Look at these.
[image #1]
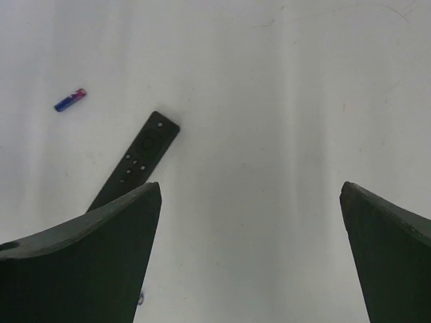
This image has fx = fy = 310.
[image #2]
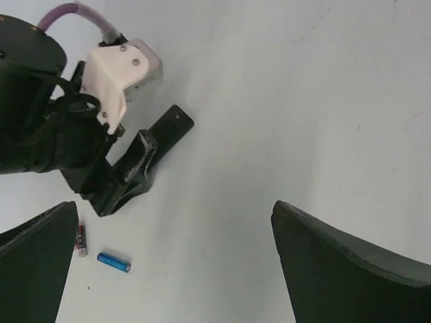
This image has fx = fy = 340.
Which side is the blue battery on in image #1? left
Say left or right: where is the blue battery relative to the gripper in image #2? left
